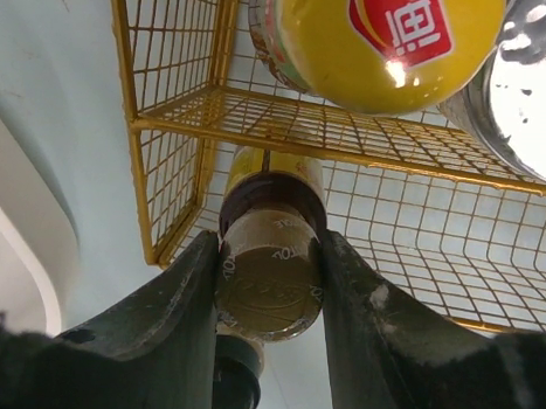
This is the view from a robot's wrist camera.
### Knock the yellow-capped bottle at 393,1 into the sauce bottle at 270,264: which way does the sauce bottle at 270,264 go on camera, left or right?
Left

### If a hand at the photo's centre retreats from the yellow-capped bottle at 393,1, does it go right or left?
Left

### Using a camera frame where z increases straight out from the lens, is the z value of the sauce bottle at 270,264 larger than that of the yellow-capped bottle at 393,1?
Yes

